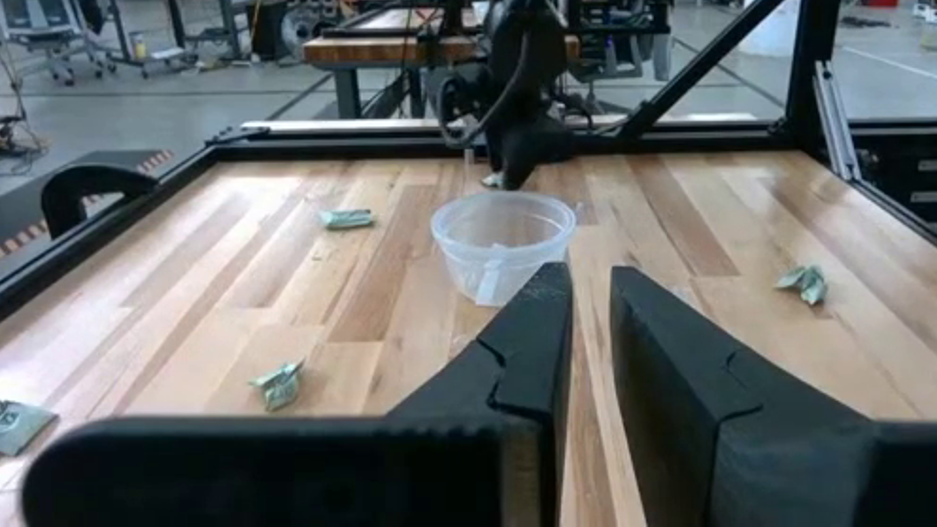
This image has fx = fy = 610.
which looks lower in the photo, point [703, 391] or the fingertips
point [703, 391]
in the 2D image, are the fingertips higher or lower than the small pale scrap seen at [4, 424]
higher
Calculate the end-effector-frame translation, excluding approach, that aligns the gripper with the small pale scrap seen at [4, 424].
left: 299 mm and down: 172 mm
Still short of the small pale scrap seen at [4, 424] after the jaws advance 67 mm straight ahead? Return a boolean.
true
